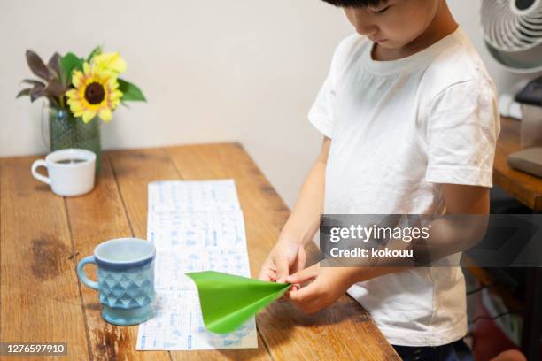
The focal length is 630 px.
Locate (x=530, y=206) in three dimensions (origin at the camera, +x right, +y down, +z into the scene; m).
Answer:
(0.52, 0.05, 1.27)

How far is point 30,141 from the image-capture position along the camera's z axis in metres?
1.48

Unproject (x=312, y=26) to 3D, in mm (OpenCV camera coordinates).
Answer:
(103, -385, 1562)

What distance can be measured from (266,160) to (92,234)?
0.66 m

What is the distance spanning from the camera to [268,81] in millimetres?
1590

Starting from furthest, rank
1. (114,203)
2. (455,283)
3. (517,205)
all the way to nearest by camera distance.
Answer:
(517,205), (114,203), (455,283)

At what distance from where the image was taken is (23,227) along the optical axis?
3.75 feet

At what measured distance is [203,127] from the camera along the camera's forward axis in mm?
1584

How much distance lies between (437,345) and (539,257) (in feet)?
1.61

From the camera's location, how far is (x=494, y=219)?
4.78 ft

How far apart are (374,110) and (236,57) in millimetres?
642

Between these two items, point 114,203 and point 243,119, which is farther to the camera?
point 243,119

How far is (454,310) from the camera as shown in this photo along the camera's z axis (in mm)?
994

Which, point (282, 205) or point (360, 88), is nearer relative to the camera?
point (360, 88)

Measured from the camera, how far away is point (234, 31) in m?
1.51

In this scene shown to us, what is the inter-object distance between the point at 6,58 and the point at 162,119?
0.37 m

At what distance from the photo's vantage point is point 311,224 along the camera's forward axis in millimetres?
1081

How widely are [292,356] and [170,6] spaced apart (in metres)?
0.94

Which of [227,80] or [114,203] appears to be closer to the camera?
[114,203]

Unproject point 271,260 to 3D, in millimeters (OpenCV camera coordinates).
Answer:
(1, 125, 978)

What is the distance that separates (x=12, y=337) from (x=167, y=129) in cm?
81

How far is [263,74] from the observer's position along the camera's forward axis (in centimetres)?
158

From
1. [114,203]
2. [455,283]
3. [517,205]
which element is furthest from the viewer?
[517,205]
